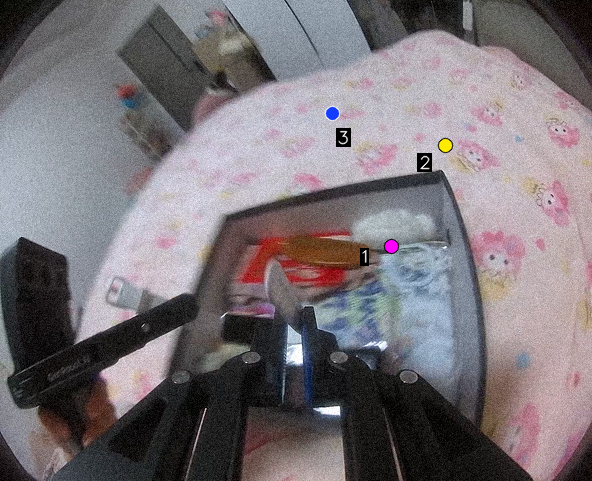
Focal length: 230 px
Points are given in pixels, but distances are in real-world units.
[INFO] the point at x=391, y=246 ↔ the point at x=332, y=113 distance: 48.0 cm
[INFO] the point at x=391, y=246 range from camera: 23.3 cm
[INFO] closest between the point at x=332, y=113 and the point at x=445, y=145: The point at x=445, y=145
